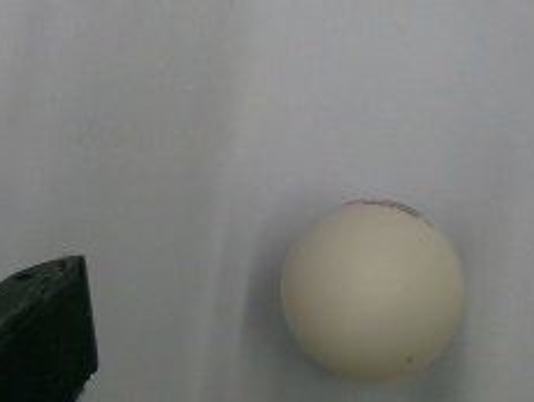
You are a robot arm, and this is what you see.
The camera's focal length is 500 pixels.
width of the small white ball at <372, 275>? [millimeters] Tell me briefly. The real-world width of the small white ball at <372, 275> is close to 37mm.
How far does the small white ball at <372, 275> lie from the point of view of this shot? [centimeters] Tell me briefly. Relative to the camera, the small white ball at <372, 275> sits at a depth of 9.5cm.
